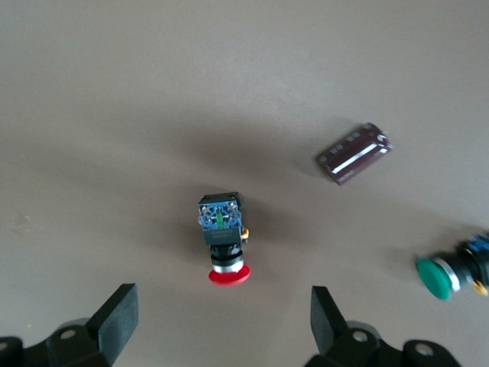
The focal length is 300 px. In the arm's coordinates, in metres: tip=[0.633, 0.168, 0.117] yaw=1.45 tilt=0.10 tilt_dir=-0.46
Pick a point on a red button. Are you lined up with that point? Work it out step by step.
Red button: pixel (224, 237)
Spot straight below the gripper: (236, 231)
Gap right in the picture ≈ -0.010 m
Gap up in the picture ≈ -0.005 m
Picture right, in the arm's axes = (cos(yaw), sin(yaw)) = (cos(1.45), sin(1.45)) = (0.121, 0.993)
Picture up, in the arm's axes = (-sin(yaw), cos(yaw)) = (-0.993, 0.121)
Move = gap right × picture right + gap up × picture up = -0.010 × (0.121, 0.993) + (-0.005) × (-0.993, 0.121) = (0.004, -0.011) m
New position = tip + move = (0.633, 0.168) + (0.004, -0.011) = (0.637, 0.157) m
Distance to move = √(0.004² + (-0.011)²) = 0.012 m
Lined up (within 0.02 m)? 0.012 < 0.02, so yes
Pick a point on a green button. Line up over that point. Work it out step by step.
Green button: pixel (450, 271)
Spot straight below the gripper: (236, 231)
Gap right in the picture ≈ 0.189 m
Gap up in the picture ≈ -0.039 m
Picture right, in the arm's axes = (cos(yaw), sin(yaw)) = (cos(1.45), sin(1.45)) = (0.121, 0.993)
Picture up, in the arm's axes = (-sin(yaw), cos(yaw)) = (-0.993, 0.121)
Move = gap right × picture right + gap up × picture up = 0.189 × (0.121, 0.993) + (-0.039) × (-0.993, 0.121) = (0.062, 0.183) m
New position = tip + move = (0.633, 0.168) + (0.062, 0.183) = (0.695, 0.351) m
Distance to move = √(0.062² + 0.183²) = 0.193 m
Lined up before the move (within 0.02 m)? 0.193 ≥ 0.02, so no
